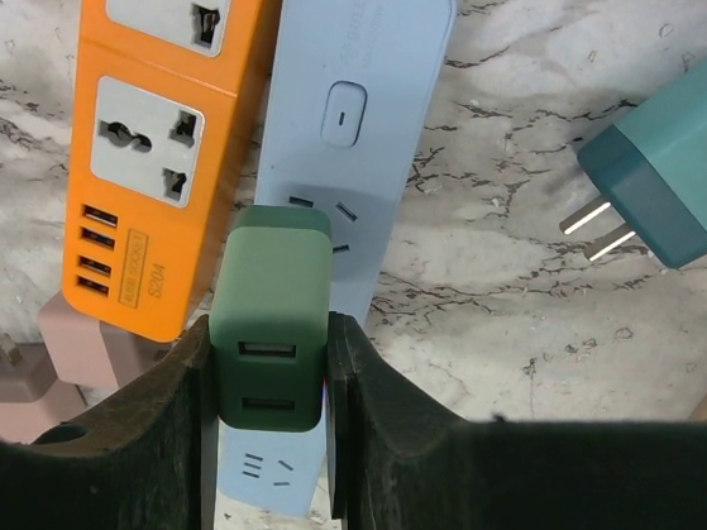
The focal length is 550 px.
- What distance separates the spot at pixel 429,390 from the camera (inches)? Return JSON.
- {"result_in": 9.4}
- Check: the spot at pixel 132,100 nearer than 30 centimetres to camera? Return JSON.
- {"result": true}
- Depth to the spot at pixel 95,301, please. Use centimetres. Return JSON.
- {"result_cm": 19.7}
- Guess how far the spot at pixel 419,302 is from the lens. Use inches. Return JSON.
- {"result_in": 8.5}
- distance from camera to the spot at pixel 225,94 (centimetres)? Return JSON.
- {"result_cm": 14.9}
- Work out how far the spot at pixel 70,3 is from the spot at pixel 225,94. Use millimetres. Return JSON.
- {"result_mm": 73}
